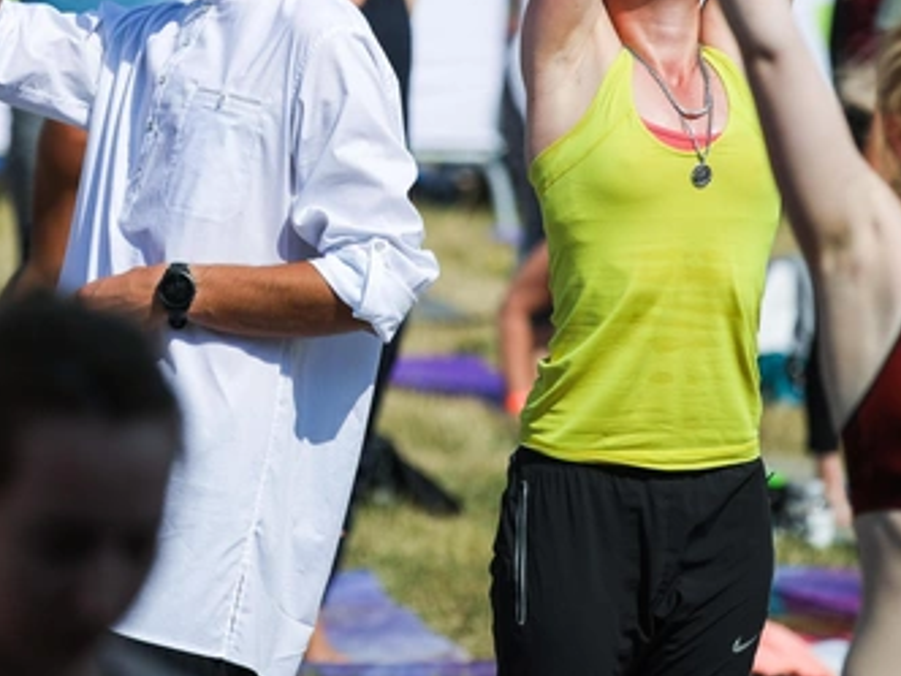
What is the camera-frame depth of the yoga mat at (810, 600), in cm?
1373.4
